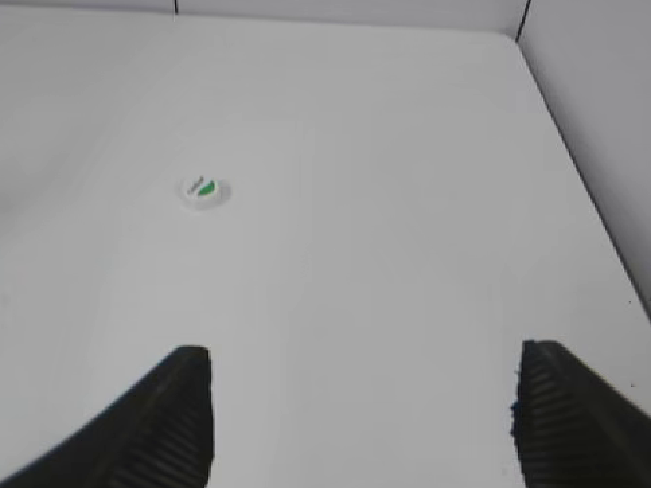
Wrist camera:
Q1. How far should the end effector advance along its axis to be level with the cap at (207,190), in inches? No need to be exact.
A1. 16

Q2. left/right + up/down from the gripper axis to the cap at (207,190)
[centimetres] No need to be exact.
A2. left: 12 / down: 10

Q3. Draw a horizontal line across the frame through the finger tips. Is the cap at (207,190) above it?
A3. yes

